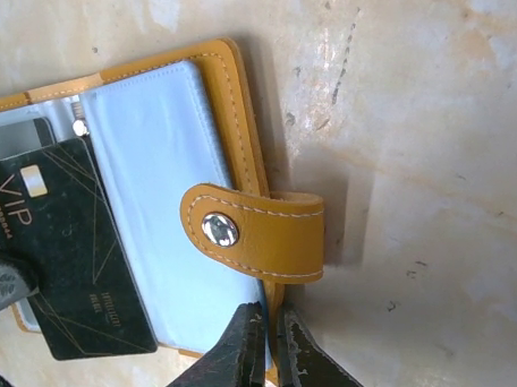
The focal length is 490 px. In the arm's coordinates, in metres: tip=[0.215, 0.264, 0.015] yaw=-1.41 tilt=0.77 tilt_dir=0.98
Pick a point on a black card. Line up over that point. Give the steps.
Black card: at (49, 213)
Going straight down, the gripper lands at: (280, 307)
Offset right in the image ≈ -0.094 m
Offset up in the image ≈ 0.017 m
Image right, in the arm's axes = (cos(yaw), sin(yaw)) = (cos(-1.41), sin(-1.41)) = (0.160, -0.987)
Image up, in the arm's axes = (-sin(yaw), cos(yaw)) = (0.987, 0.160)
Move = offset right * image right + offset up * image up = -0.094 * (0.160, -0.987) + 0.017 * (0.987, 0.160) = (0.002, 0.095) m
Target = tip + move = (0.215, 0.264) + (0.002, 0.095) = (0.217, 0.359) m
Distance to move = sqrt(0.002^2 + 0.095^2) = 0.095 m
Lined up to begin with (within 0.02 m)? 0.095 >= 0.02, so no
